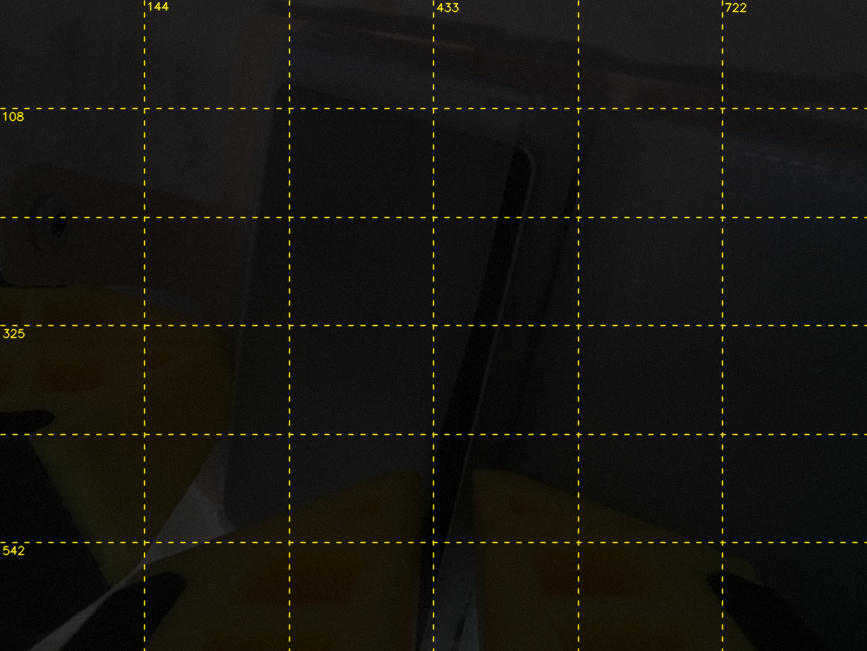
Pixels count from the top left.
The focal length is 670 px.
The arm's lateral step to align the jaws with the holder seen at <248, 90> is 4 centimeters to the left.
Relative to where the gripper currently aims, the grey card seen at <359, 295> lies 1 centimeter to the left and 2 centimeters up.
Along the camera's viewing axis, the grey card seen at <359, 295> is 10 centimeters out.
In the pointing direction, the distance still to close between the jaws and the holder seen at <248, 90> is 7 centimeters.
